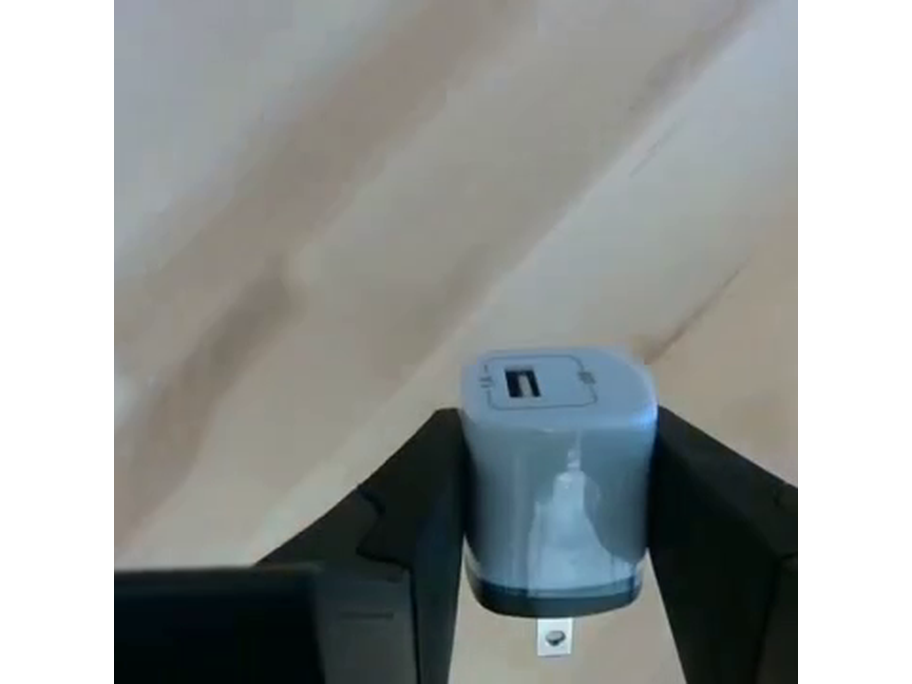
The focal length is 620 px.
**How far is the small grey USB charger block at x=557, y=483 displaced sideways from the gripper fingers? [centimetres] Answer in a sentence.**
To be in line with the small grey USB charger block at x=557, y=483, the fingertips should slide 0.3 centimeters left.

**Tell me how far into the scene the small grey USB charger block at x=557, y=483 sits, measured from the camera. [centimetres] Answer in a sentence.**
Relative to the camera, the small grey USB charger block at x=557, y=483 sits at a depth of 9.0 centimeters.

